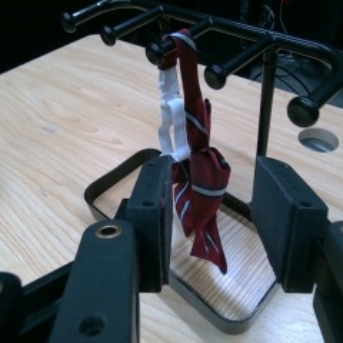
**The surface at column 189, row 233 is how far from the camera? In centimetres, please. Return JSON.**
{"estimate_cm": 29.1}

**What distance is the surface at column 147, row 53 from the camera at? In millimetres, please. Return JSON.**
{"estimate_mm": 175}

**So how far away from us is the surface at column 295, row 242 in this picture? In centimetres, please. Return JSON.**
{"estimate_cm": 7.5}

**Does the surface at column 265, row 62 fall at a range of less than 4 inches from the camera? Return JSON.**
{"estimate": false}

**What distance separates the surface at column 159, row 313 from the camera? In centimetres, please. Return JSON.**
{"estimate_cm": 25.5}

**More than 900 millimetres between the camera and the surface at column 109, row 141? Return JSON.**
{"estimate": false}

